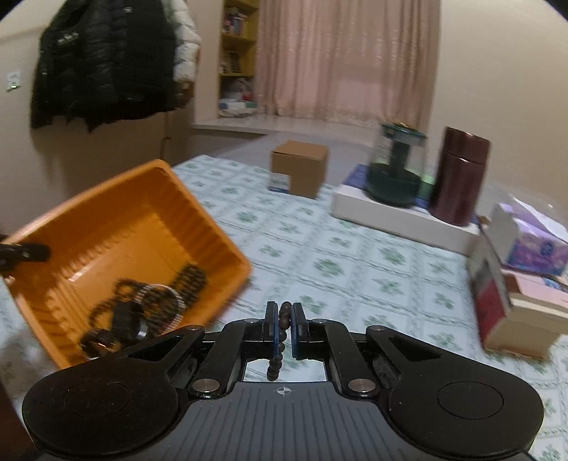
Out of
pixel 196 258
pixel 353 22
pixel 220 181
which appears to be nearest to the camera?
pixel 196 258

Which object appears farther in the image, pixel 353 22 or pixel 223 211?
pixel 353 22

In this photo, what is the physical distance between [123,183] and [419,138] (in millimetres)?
521

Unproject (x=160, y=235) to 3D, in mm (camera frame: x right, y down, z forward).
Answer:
(-185, -14, 370)

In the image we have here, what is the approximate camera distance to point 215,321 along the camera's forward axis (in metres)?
0.322

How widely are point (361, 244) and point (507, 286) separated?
0.283 m

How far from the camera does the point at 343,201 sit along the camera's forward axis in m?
0.557

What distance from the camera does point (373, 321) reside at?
0.338 meters

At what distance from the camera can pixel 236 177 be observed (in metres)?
0.727

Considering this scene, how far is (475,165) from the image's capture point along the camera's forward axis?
411mm

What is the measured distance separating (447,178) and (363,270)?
27.9 centimetres

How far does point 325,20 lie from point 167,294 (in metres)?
2.328

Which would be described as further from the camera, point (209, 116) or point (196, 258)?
point (209, 116)

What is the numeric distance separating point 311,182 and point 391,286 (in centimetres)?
33.3

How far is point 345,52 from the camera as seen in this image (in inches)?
65.67

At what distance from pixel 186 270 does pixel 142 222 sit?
10.2 centimetres

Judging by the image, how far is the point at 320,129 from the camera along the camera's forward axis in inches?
62.38

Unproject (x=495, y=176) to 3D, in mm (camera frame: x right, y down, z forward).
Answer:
(1138, -368, 1046)

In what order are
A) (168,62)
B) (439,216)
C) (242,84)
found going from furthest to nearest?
1. (242,84)
2. (168,62)
3. (439,216)

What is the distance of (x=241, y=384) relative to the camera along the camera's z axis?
57mm

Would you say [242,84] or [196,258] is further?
[242,84]

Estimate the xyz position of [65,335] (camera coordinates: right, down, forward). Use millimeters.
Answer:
(-249, 104, 214)

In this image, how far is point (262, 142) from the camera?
43.69 inches
